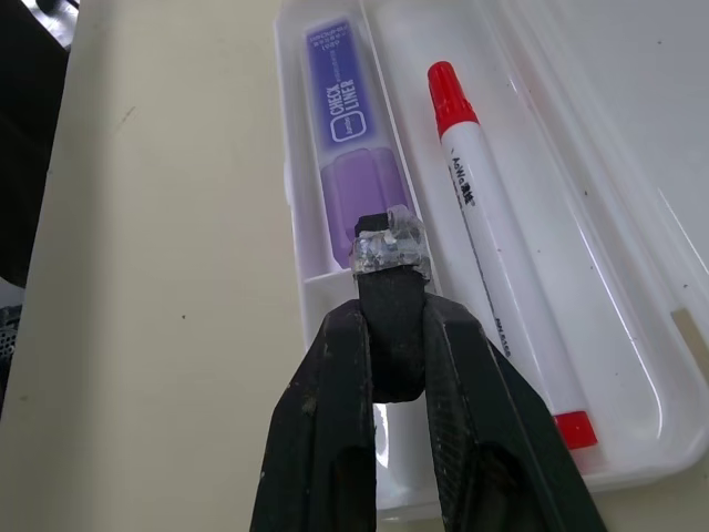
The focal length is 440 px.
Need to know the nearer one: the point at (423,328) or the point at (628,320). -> the point at (423,328)
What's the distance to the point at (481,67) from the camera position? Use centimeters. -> 15.9 cm
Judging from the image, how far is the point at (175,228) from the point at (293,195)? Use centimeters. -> 5.4 cm
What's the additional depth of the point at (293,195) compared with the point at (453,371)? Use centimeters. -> 8.1 cm
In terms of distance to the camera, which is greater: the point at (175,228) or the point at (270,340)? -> the point at (175,228)
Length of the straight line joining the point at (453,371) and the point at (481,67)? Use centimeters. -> 13.1 cm
